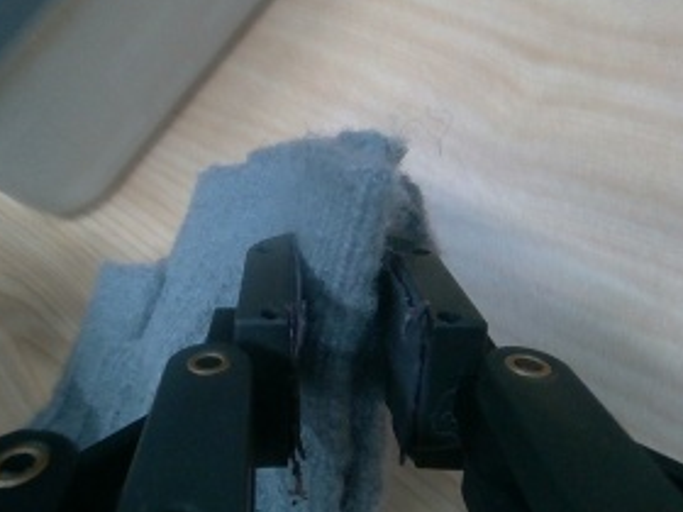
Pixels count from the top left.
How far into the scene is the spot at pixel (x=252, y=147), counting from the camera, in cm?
~20.9 centimeters
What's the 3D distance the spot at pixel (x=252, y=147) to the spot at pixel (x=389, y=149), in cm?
~9.5 centimeters
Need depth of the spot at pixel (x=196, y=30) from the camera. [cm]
~21.4 centimeters
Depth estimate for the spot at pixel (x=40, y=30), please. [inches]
~6.3 inches
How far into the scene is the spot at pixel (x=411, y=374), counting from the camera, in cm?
~8.2 centimeters
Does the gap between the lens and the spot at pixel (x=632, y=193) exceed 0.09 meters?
Yes
